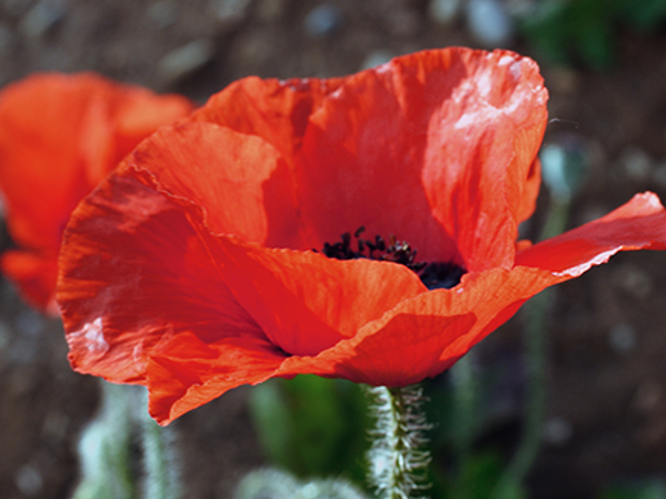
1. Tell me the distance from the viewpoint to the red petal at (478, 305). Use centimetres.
14.7 centimetres.
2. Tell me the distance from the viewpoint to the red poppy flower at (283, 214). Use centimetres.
17.1 centimetres.
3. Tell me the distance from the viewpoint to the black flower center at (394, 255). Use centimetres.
16.6 centimetres.
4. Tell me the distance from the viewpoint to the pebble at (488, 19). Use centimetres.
37.8 centimetres.
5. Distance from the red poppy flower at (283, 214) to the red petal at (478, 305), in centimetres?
3.7 centimetres.
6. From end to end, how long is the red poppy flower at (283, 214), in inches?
3.1 inches.
